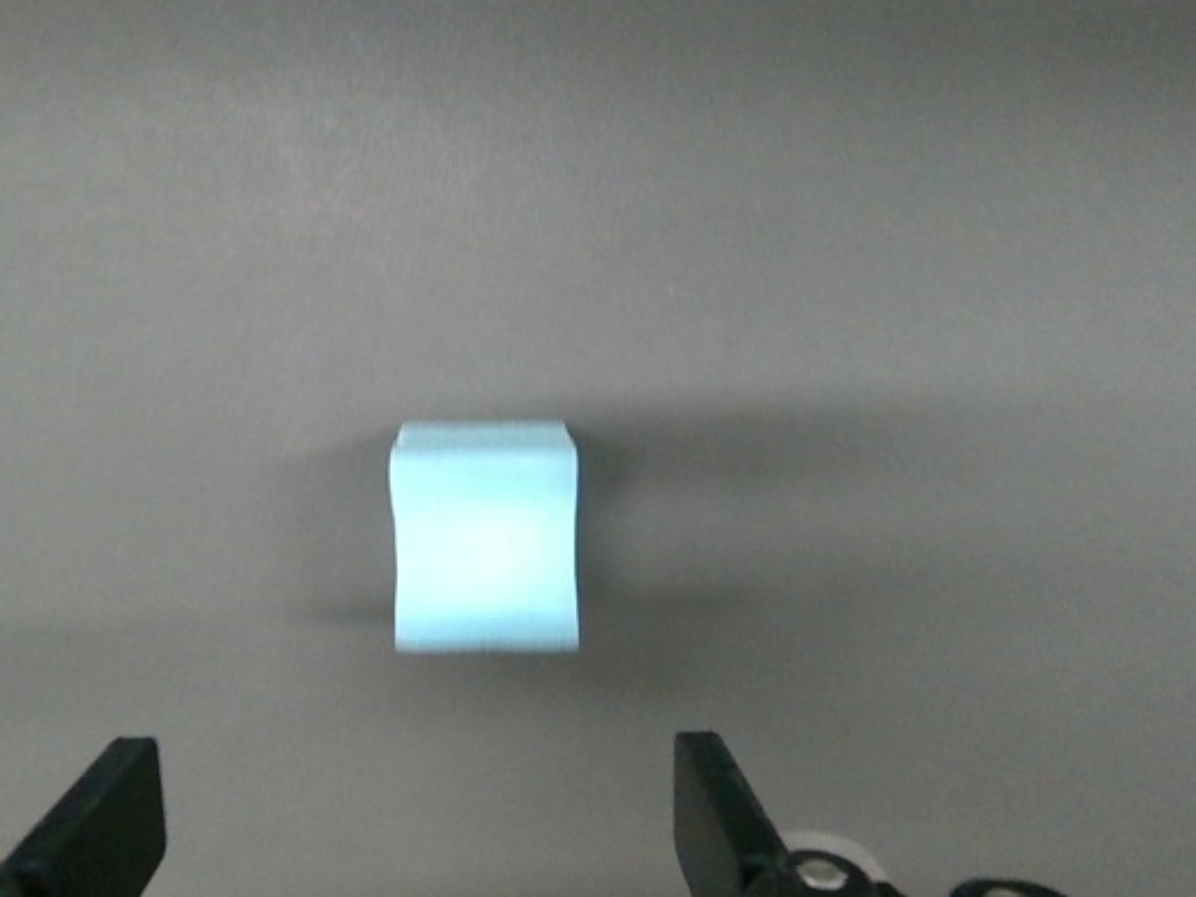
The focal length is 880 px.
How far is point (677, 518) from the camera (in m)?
0.321
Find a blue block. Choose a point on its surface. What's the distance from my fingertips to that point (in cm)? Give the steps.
Where the fingertips would meet: pixel (421, 792), depth ≈ 16.4 cm
Blue block: pixel (486, 537), depth ≈ 27.0 cm
Forward = object depth - fingertip depth = 27.0 - 16.4 = 10.6 cm
Right of the fingertips ≈ 1.3 cm
Down from the fingertips ≈ -3.9 cm
Straight-line distance = √(forward² + right² + down²) = √(10.6² + 1.3² + (-3.9)²) = 11.4 cm
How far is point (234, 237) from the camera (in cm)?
30.6
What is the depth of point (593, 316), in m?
0.309
